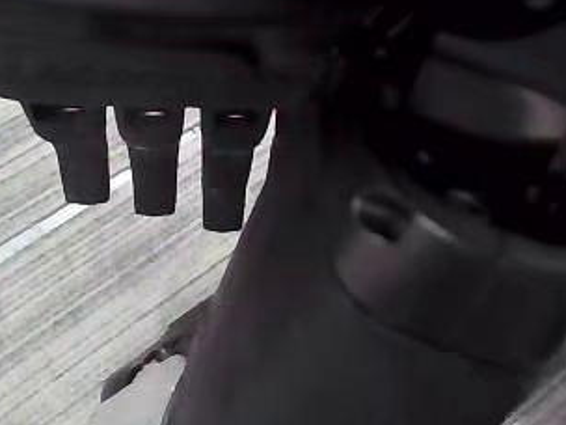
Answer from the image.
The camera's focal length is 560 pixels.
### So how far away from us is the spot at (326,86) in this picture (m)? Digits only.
0.075

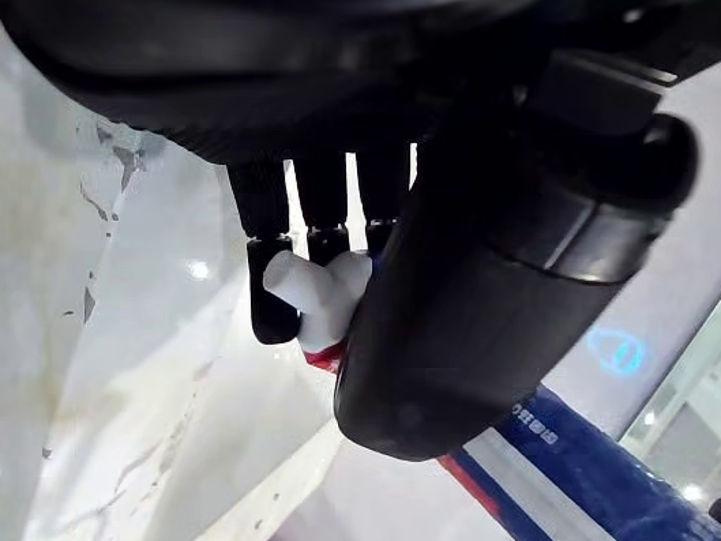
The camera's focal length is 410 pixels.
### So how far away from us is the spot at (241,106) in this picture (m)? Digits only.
0.066

